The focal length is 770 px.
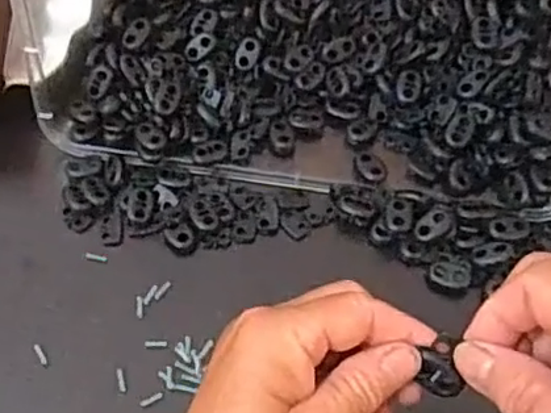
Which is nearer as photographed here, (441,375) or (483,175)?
(441,375)

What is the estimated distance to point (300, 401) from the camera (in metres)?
0.266

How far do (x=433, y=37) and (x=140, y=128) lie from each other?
0.572ft

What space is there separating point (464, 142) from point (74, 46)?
0.234 meters

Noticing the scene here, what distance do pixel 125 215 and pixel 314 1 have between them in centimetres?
17.2

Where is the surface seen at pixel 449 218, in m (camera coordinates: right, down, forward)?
(0.089, 0.007, 0.406)

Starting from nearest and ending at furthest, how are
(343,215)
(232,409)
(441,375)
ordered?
(232,409), (441,375), (343,215)

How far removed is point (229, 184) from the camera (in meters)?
0.430

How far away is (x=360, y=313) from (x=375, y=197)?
14.7 centimetres

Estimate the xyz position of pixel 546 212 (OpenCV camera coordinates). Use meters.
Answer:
(0.141, 0.003, 0.416)

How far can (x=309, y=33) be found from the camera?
0.465 metres

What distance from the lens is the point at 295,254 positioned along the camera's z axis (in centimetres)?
41.5

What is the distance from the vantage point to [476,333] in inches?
11.07

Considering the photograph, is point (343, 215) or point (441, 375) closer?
point (441, 375)

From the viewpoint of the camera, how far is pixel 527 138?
1.377 feet

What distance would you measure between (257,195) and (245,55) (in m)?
0.091

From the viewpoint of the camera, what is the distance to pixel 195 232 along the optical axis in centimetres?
41.2

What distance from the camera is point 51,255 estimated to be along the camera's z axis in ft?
1.341

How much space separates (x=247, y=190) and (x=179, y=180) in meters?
0.038

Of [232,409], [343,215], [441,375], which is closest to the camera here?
[232,409]

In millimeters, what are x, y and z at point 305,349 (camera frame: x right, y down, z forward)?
(10, 49, 267)

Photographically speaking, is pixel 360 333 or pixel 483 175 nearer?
pixel 360 333

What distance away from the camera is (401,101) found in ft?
1.475
